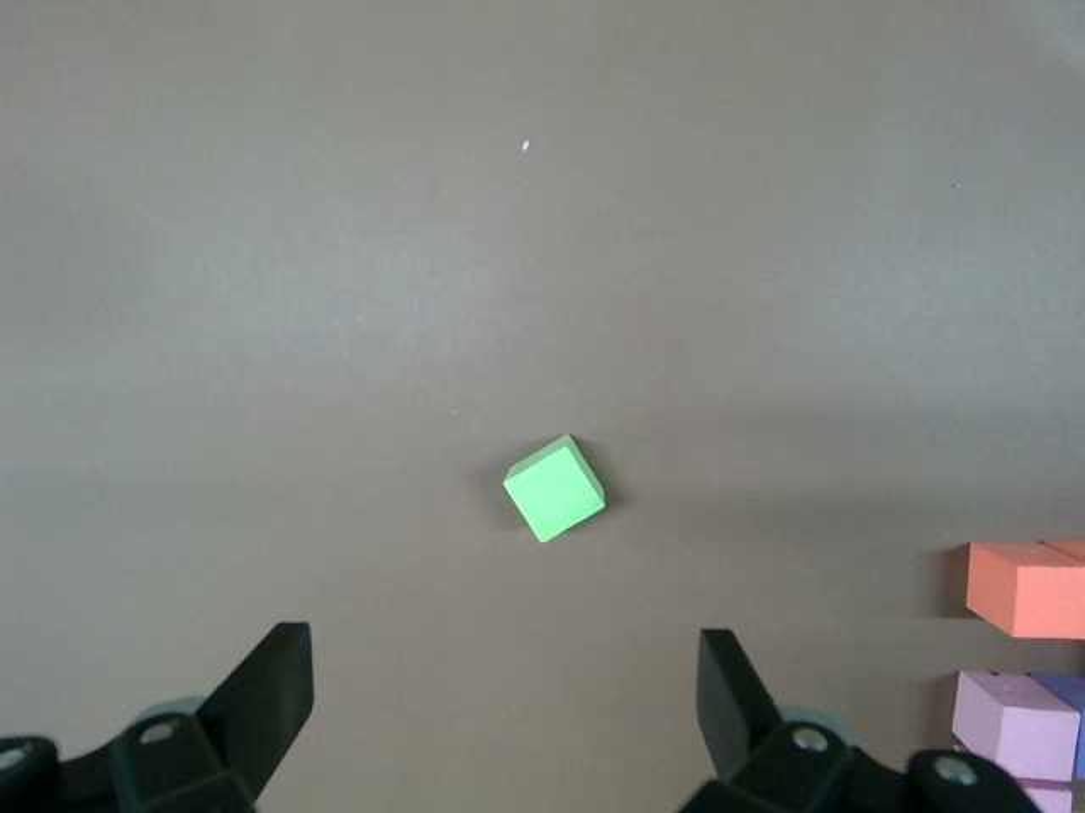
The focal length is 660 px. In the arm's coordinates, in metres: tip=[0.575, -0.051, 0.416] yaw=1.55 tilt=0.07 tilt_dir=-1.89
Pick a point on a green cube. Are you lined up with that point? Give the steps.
Green cube: pixel (555, 490)
Going straight down, the gripper lands at: (564, 460)
Gap right in the picture ≈ -0.008 m
Gap up in the picture ≈ -0.024 m
Picture right, in the arm's axes = (cos(yaw), sin(yaw)) = (cos(1.55), sin(1.55)) = (0.021, 1.000)
Picture up, in the arm's axes = (-sin(yaw), cos(yaw)) = (-1.000, 0.021)
Move = gap right × picture right + gap up × picture up = -0.008 × (0.021, 1.000) + (-0.024) × (-1.000, 0.021) = (0.024, -0.009) m
Target = tip + move = (0.575, -0.051) + (0.024, -0.009) = (0.599, -0.060) m
Distance to move = √(0.024² + (-0.009)²) = 0.026 m
Lined up (within 0.02 m)? 0.026 ≥ 0.02, so no
